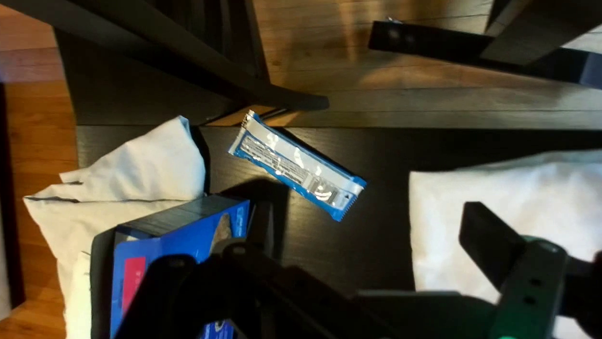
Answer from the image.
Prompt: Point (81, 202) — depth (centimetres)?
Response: approximately 42.5 cm

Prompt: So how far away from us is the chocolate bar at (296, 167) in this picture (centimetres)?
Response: approximately 36.2 cm

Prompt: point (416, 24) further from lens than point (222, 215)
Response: yep

